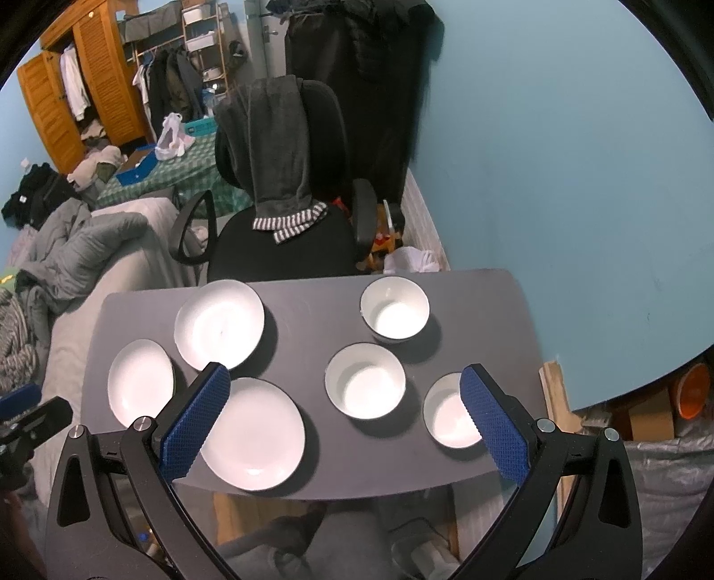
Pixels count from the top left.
Estimate, in the real 3D scene, the distance from the spot at pixel (266, 471) to the spot at pixel (276, 437).
Answer: The direct distance between the spot at pixel (266, 471) and the spot at pixel (276, 437) works out to 2.1 inches.
Measure the spot at pixel (522, 462) to the spot at pixel (139, 342), straight line.
Answer: A straight line from the spot at pixel (522, 462) to the spot at pixel (139, 342) would be 20.1 inches long.
what is distance of the spot at pixel (571, 387) to the camera
Answer: The depth at the spot at pixel (571, 387) is 12.2 inches.
Which is the far one, the spot at pixel (498, 435) or the spot at pixel (266, 471)?
Answer: Of the spot at pixel (498, 435) and the spot at pixel (266, 471), the more remote from the camera is the spot at pixel (266, 471).
Give me the depth of the spot at pixel (406, 213).
Answer: The depth at the spot at pixel (406, 213) is 45.1 inches.
